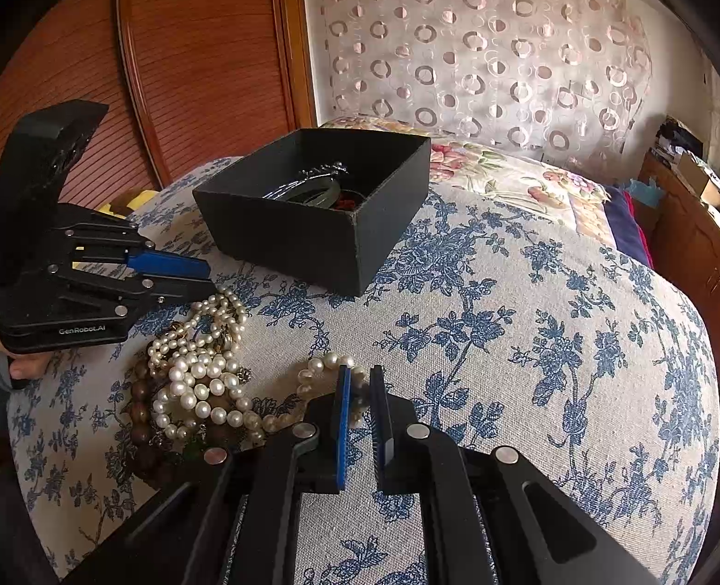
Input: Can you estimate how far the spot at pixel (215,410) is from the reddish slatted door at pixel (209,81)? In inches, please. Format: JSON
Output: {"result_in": 44.1}
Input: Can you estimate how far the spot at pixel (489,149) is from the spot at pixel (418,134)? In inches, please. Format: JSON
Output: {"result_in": 13.3}
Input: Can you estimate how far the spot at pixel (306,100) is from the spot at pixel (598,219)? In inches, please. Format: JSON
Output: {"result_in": 82.9}
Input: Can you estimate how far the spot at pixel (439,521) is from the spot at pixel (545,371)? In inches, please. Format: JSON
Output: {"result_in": 4.5}
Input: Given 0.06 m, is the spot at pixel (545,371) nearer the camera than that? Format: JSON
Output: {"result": false}
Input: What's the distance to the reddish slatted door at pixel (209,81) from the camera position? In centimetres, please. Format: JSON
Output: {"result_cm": 70.7}
